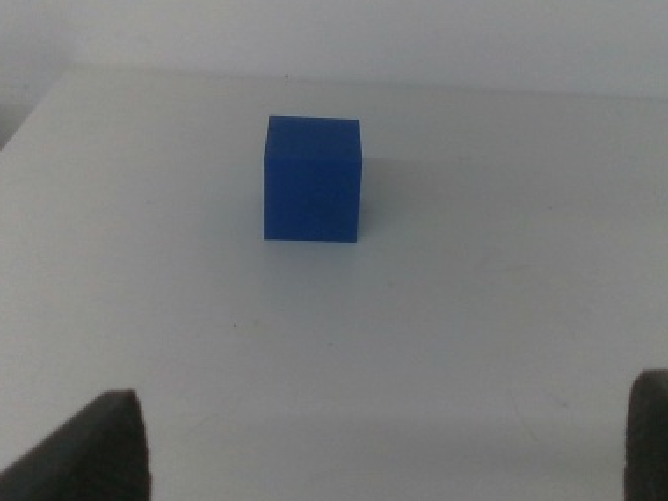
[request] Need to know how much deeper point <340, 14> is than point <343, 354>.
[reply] 9.4 inches
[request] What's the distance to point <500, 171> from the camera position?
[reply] 20.5 inches
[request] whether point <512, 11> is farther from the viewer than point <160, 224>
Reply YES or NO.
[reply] YES
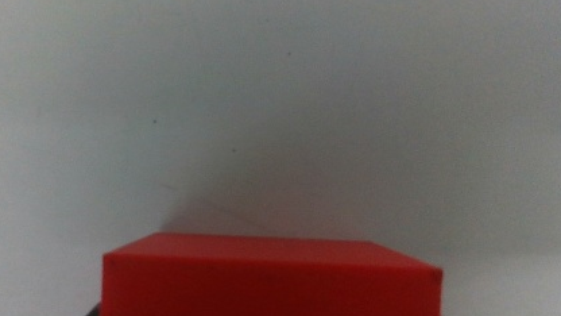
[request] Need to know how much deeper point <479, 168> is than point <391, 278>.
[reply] 2.0 inches
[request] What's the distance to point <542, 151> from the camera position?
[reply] 5.9 inches
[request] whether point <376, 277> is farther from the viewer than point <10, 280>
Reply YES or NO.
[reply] NO
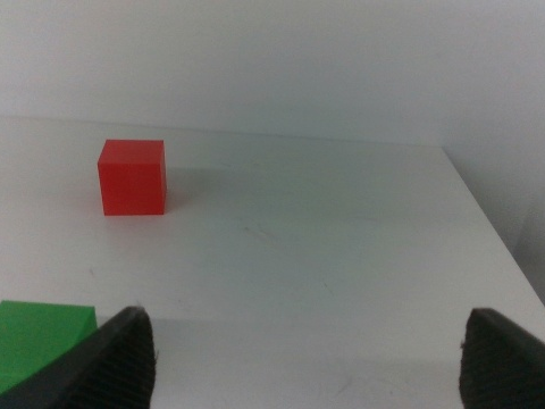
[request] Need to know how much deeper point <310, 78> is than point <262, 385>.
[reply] 11.6 inches
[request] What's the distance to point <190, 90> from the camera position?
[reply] 24.4 inches
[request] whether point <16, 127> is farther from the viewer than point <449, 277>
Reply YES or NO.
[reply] YES
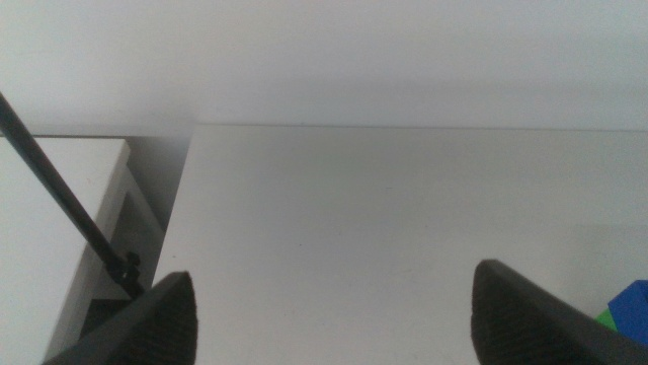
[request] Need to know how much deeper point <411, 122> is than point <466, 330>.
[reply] 7.4 inches
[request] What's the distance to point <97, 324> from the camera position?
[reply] 22.6 inches
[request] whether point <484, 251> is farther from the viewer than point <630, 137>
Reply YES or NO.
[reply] NO
